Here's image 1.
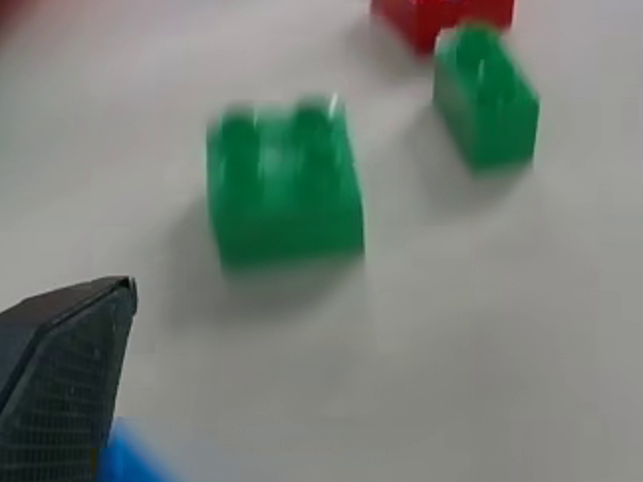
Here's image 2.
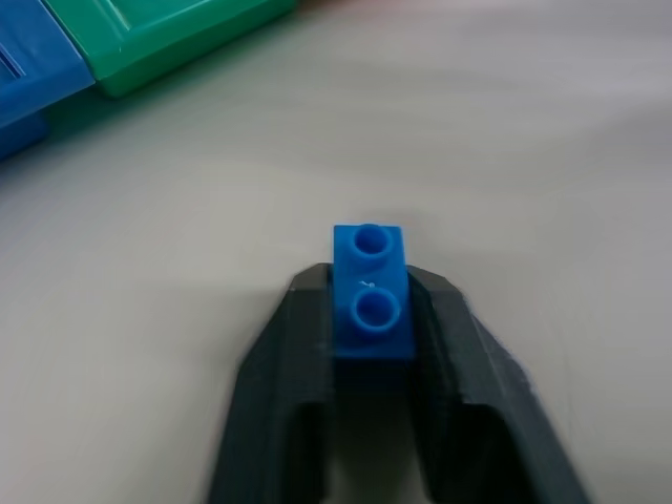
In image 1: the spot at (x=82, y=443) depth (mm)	83
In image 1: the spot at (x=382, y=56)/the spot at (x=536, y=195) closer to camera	spot at (x=536, y=195)
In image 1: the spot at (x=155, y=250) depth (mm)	183
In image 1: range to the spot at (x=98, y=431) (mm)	90
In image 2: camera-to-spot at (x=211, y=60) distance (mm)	174
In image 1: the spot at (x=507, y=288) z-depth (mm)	165
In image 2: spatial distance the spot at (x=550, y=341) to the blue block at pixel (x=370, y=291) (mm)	51
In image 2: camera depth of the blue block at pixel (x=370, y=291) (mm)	78
